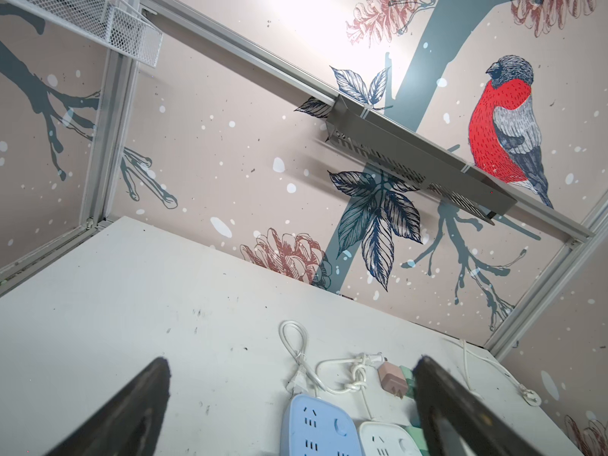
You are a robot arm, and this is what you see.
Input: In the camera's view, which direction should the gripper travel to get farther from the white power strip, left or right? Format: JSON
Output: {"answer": "left"}
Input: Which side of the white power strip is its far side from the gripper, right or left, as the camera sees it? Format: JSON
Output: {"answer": "right"}
